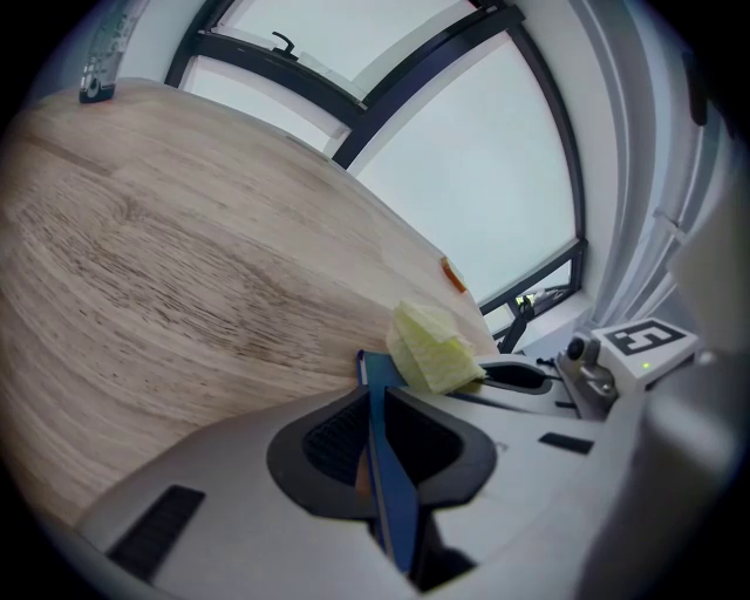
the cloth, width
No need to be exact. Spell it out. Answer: five centimetres
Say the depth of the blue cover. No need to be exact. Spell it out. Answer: ten centimetres
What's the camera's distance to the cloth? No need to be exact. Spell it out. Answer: eleven centimetres
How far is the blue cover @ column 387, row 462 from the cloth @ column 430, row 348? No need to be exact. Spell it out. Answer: nine centimetres
